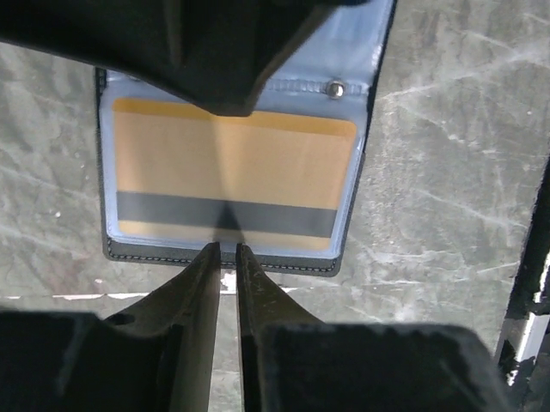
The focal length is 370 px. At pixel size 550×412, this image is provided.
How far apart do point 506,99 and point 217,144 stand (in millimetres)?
111

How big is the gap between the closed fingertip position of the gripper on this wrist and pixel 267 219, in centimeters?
2.1

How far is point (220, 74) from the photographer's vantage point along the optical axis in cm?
9.3

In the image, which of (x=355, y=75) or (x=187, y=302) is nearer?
(x=187, y=302)

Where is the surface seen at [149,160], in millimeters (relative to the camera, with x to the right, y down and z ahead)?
(-47, -17, 135)

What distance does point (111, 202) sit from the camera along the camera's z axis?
14.2 centimetres

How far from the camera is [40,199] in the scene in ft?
0.496

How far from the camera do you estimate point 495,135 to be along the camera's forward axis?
0.501 feet

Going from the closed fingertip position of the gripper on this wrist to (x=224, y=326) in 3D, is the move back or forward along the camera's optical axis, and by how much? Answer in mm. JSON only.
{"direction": "forward", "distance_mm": 34}

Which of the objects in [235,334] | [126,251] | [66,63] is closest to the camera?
[66,63]

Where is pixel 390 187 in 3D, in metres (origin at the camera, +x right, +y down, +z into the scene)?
(0.048, -0.008, 0.159)

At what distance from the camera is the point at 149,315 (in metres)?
0.074

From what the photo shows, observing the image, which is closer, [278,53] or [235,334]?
[278,53]

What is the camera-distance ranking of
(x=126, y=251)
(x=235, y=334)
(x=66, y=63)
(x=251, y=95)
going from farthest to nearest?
(x=235, y=334) → (x=126, y=251) → (x=66, y=63) → (x=251, y=95)

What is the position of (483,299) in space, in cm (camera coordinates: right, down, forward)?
(9.9, 4.5, 18.4)

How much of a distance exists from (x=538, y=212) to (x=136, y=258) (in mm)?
177

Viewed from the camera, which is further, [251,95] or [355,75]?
[355,75]

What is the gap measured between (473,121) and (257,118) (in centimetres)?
8.5

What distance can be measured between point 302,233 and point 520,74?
100 mm

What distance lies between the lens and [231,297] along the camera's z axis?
176 millimetres

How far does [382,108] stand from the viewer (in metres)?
0.146

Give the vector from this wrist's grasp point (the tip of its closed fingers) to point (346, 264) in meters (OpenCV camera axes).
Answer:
(0.051, 0.008, 0.024)

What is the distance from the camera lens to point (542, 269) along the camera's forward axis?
178 mm

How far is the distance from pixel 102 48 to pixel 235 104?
41mm

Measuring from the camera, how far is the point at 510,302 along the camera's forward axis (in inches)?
7.29

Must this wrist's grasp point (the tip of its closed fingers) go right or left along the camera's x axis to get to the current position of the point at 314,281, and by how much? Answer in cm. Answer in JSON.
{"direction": "right", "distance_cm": 3.7}

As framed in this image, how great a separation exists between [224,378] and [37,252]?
0.374 feet
